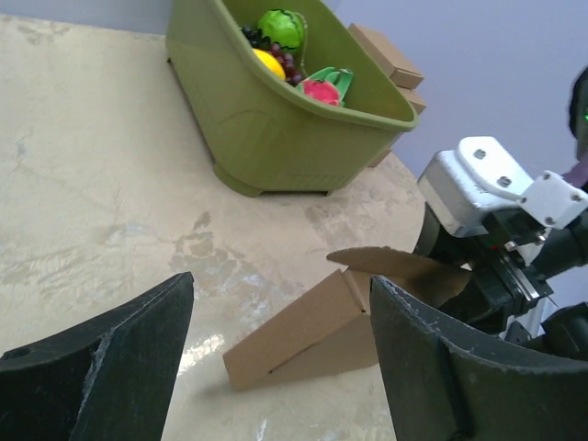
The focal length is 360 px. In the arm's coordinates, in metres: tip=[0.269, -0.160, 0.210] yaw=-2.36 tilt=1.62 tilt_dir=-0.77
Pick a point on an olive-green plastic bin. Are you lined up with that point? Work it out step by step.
Olive-green plastic bin: at (277, 140)
Where the gripper would land if lowered straight down: (167, 418)
Error right in the picture ≈ 0.031 m
Error up in the picture ≈ 0.257 m
Picture right, in the arm's axes = (cos(yaw), sin(yaw)) = (cos(-2.36), sin(-2.36)) = (-0.710, -0.704)
Picture up, in the arm's axes = (-sin(yaw), cos(yaw)) = (0.704, -0.710)
Move = error right * picture right + error up * picture up = 0.031 * (-0.710, -0.704) + 0.257 * (0.704, -0.710) = (0.159, -0.204) m
Goal = tip + move = (0.269, -0.160) + (0.159, -0.204) = (0.428, -0.364) m
Distance to move = sqrt(0.159^2 + (-0.204)^2) = 0.259 m
Lined up (within 0.02 m)? 0.259 >= 0.02, so no
